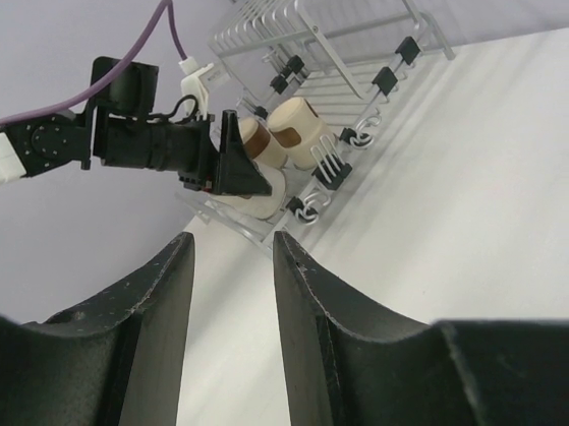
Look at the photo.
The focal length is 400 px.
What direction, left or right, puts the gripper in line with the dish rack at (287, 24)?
right
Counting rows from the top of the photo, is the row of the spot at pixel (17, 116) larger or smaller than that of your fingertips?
smaller
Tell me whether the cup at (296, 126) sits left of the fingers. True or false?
false
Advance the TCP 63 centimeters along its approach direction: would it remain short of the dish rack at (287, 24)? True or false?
false
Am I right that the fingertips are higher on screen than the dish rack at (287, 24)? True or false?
false
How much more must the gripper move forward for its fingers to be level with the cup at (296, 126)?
333 millimeters
